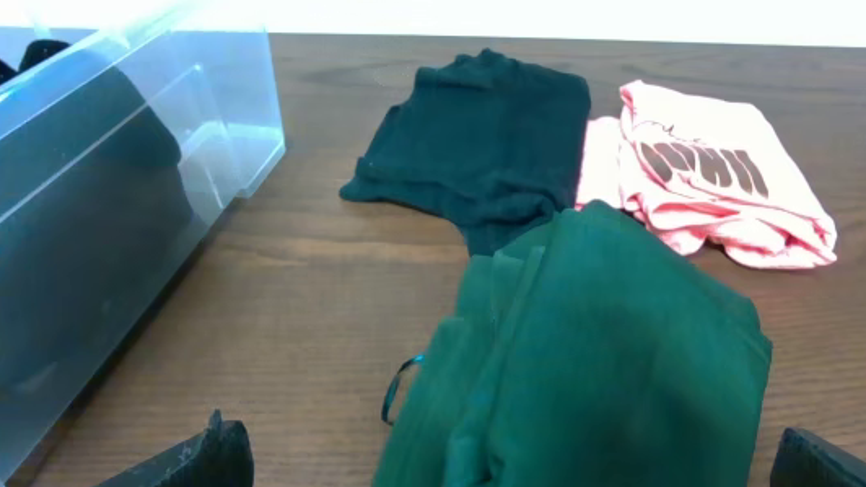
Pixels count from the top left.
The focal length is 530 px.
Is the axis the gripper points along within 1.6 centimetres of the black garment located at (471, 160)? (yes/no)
no

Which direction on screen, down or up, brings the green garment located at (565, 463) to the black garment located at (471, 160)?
up

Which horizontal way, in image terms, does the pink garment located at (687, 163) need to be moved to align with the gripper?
left

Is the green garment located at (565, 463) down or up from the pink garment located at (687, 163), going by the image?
down

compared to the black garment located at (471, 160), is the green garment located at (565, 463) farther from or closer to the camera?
closer

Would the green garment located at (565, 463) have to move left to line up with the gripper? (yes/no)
yes

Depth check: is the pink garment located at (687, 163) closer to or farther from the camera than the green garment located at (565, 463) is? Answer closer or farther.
farther

